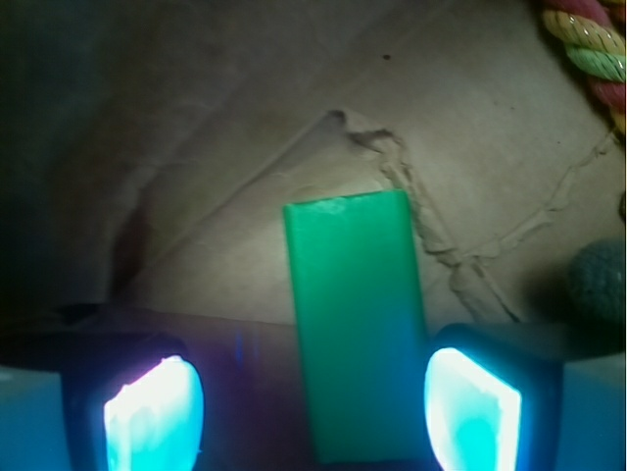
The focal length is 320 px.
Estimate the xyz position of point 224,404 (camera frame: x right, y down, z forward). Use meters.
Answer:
(-0.021, 0.048, 0.092)

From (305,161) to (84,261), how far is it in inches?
2.94

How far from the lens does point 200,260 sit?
9.4 centimetres

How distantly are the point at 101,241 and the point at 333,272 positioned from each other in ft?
0.235

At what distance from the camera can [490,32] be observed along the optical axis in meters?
0.087

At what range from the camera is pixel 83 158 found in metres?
0.097

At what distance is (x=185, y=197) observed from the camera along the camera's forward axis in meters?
0.095

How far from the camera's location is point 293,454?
0.089m

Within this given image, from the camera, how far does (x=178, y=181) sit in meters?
0.095

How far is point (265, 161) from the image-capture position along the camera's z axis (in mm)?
93

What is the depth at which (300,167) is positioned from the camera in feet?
0.301

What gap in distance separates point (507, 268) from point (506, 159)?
0.030 meters

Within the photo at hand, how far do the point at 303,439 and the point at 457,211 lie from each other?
76mm

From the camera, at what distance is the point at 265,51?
9.2cm

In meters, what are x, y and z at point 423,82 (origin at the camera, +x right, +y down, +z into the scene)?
(0.036, -0.044, 0.089)

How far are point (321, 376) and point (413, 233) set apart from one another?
4.5 cm

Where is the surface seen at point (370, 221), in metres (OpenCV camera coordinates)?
(0.019, -0.005, 0.082)

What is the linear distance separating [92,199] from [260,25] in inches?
2.88
